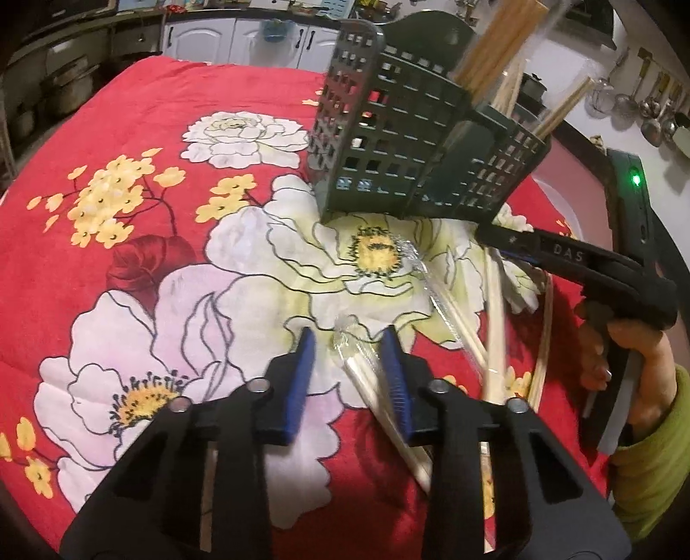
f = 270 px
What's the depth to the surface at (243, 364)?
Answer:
About 9.8 centimetres
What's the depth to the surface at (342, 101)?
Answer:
About 12.6 centimetres
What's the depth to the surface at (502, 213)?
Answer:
About 25.6 centimetres
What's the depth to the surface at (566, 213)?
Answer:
About 39.2 centimetres
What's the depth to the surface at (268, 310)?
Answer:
About 11.5 centimetres
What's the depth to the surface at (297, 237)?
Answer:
About 14.7 centimetres
